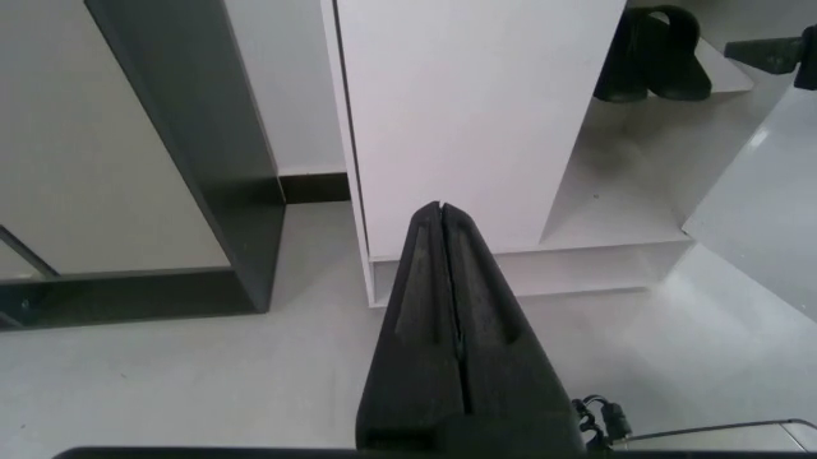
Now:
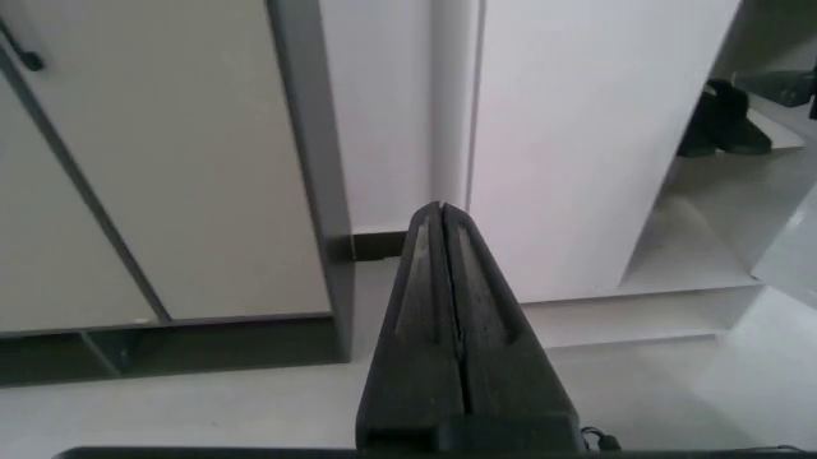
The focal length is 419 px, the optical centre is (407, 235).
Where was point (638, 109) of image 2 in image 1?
[543, 46]
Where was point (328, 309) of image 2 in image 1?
[228, 263]
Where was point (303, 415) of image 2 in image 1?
[214, 367]
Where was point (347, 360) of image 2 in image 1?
[264, 310]
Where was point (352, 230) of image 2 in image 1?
[278, 171]
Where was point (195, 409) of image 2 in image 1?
[105, 362]
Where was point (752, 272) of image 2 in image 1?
[683, 226]
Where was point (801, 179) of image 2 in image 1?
[741, 128]
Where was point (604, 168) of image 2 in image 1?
[509, 117]
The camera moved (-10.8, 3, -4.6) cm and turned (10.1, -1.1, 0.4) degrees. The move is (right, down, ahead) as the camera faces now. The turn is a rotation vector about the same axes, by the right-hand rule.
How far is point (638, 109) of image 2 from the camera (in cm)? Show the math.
Same point in image 1: (543, 46)
Lens distortion: small
Corrected for the turn = (543, 46) rotated by (-10.1, 1.1, -0.4) degrees = (542, 127)
Parallax in x = 542 - 638 = -96 px
Pixels from centre = 542 - 407 = 135 px
Depth = (focal length * move right - pixels from centre * move ahead) / parallax = (419 * (-10.8) - 135 * (-4.6)) / (-96) = (-4525.2 - (-621)) / (-96) = -3904.2 / (-96) = 40.7 cm
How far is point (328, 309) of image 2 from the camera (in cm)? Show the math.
Same point in image 1: (228, 263)
Lens distortion: small
Corrected for the turn = (228, 263) rotated by (-10.1, 1.1, -0.4) degrees = (233, 340)
Parallax in x = 233 - 328 = -95 px
Pixels from centre = 233 - 407 = -174 px
Depth = (focal length * move right - pixels from centre * move ahead) / parallax = (419 * (-10.8) - (-174) * (-4.6)) / (-95) = (-4525.2 - 800.4) / (-95) = -5325.6 / (-95) = 56.1 cm
